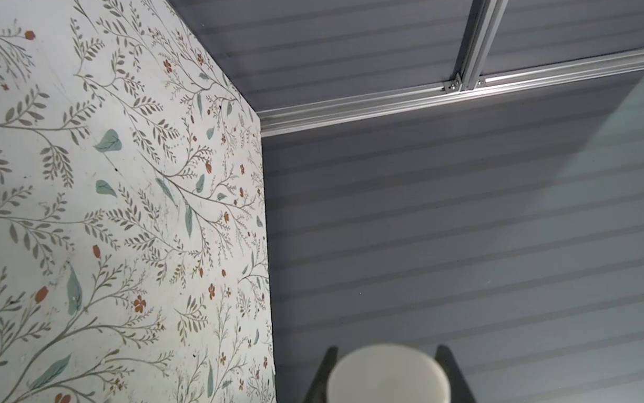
Say whether point [479, 333] is located less than 16 inches from the camera that shot this. (yes/no)
No

What is the depth value of point [630, 149]?
~25 inches

what depth is point [147, 190] at
~15 inches

Let me know the depth of point [210, 198].
~20 inches

What's the distance to point [623, 2] from the camera position?
~20 inches

Tell me how far into the scene point [248, 221] sits, measured from the camera.
~25 inches

If I'm looking through this camera, how far away is point [467, 12]?
~21 inches

